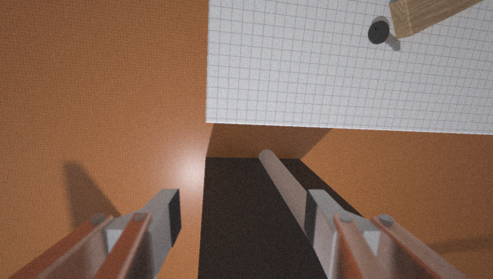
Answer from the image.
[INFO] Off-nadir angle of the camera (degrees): 18°
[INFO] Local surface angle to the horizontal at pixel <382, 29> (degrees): 0°
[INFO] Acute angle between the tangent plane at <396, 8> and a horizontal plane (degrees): 90°
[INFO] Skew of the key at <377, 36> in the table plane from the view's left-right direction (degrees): 15°
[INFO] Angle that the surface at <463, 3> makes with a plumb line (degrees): 90°
